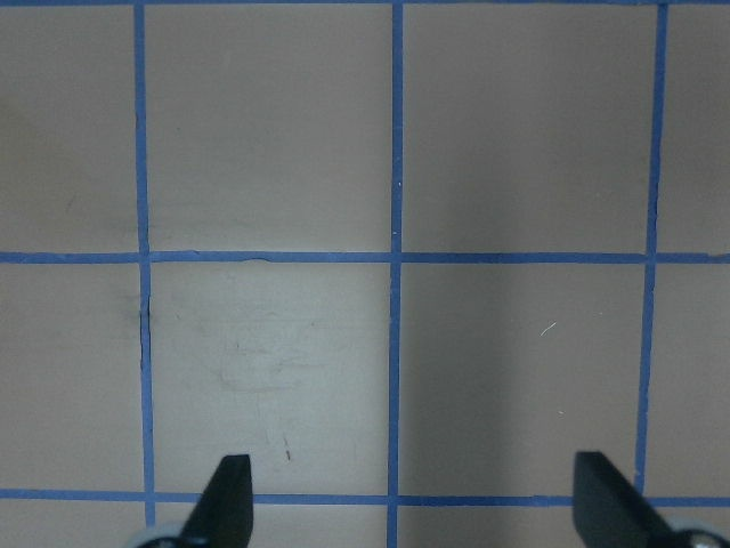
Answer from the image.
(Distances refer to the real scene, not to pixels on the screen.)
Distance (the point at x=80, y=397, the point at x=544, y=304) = 461mm
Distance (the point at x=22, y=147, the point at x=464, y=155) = 421mm
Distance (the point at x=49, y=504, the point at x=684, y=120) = 720mm
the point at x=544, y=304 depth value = 504mm
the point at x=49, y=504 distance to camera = 525mm
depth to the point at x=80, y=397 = 517mm
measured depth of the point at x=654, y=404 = 509mm
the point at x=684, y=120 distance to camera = 490mm
